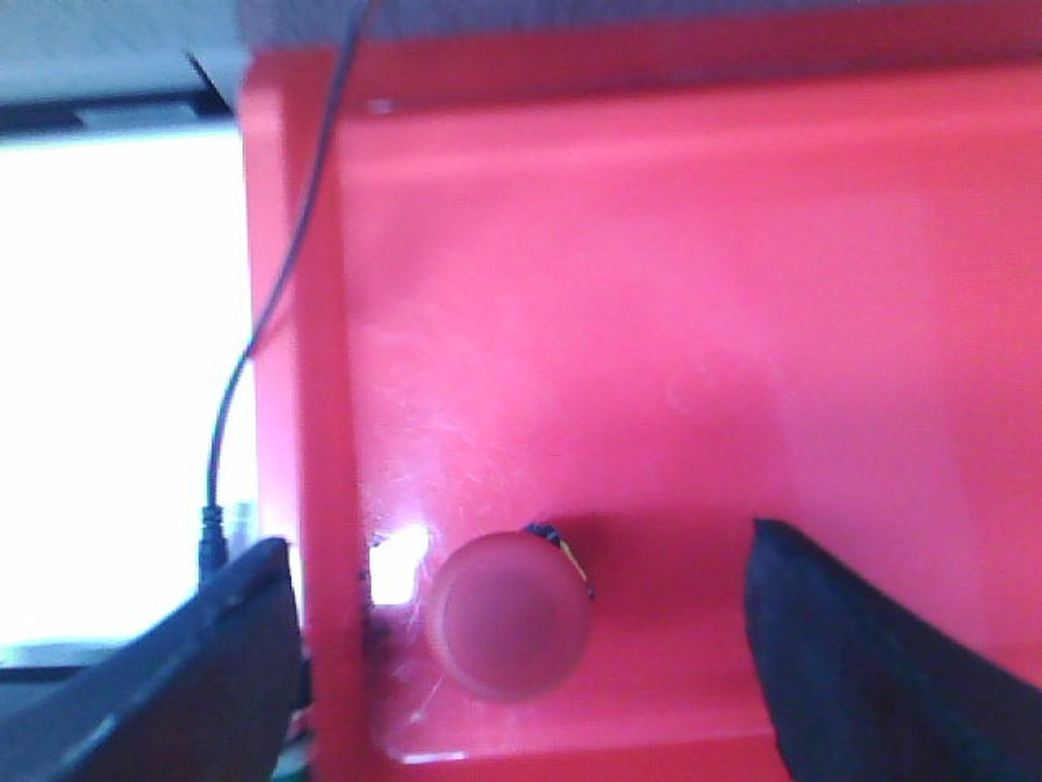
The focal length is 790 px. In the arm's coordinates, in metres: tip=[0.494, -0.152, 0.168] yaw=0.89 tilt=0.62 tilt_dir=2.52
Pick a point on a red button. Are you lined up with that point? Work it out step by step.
Red button: at (508, 613)
Spot straight below the gripper: (541, 589)
Offset right in the image ~ -0.008 m
Offset up in the image ~ -0.005 m
Image right, in the arm's axes = (cos(yaw), sin(yaw)) = (cos(0.89), sin(0.89)) = (0.629, 0.777)
Image up, in the arm's axes = (-sin(yaw), cos(yaw)) = (-0.777, 0.629)
Move = offset right * image right + offset up * image up = -0.008 * (0.629, 0.777) + (-0.005) * (-0.777, 0.629) = (-0.001, -0.009) m
Target = tip + move = (0.494, -0.152) + (-0.001, -0.009) = (0.493, -0.161) m
Distance to move = sqrt((-0.001)**2 + (-0.009)**2) = 0.009 m
Lined up (within 0.02 m)? 0.009 < 0.02, so yes
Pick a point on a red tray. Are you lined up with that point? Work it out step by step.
Red tray: at (686, 325)
Spot straight below the gripper: (541, 589)
Offset right in the image ~ 0.051 m
Offset up in the image ~ 0.085 m
Image right, in the arm's axes = (cos(yaw), sin(yaw)) = (cos(0.89), sin(0.89)) = (0.629, 0.777)
Image up, in the arm's axes = (-sin(yaw), cos(yaw)) = (-0.777, 0.629)
Move = offset right * image right + offset up * image up = 0.051 * (0.629, 0.777) + 0.085 * (-0.777, 0.629) = (-0.034, 0.093) m
Target = tip + move = (0.494, -0.152) + (-0.034, 0.093) = (0.460, -0.059) m
Distance to move = sqrt((-0.034)**2 + 0.093**2) = 0.099 m
Lined up (within 0.02 m)? 0.099 >= 0.02, so no
